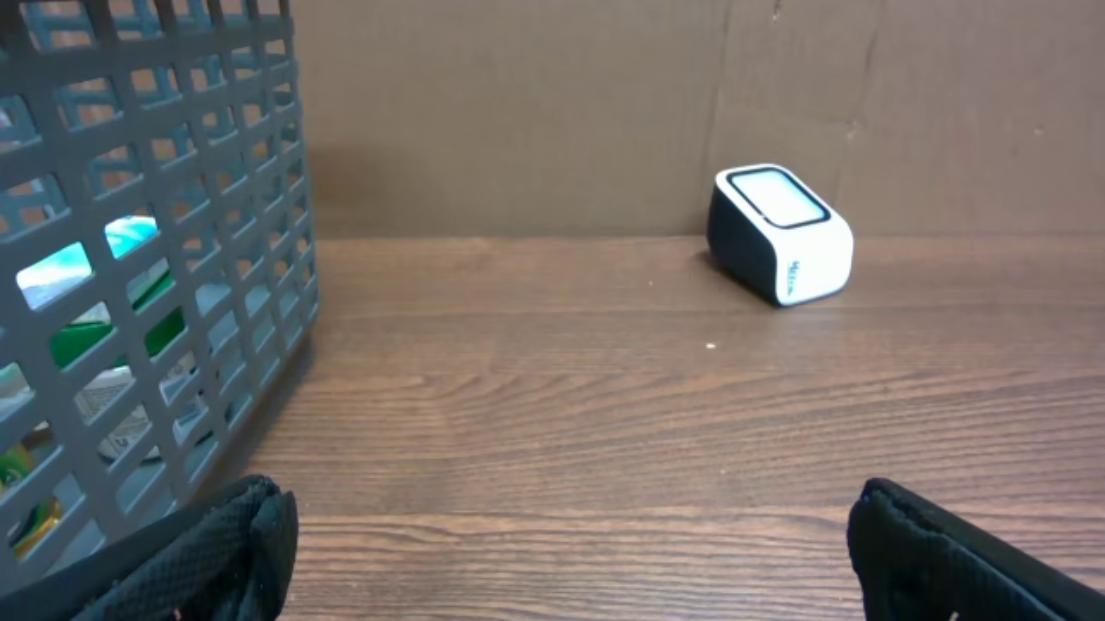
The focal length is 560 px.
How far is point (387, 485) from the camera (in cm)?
31.8
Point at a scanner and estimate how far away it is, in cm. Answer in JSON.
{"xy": [781, 233], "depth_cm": 46.9}
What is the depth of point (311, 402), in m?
0.380
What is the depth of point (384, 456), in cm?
33.7
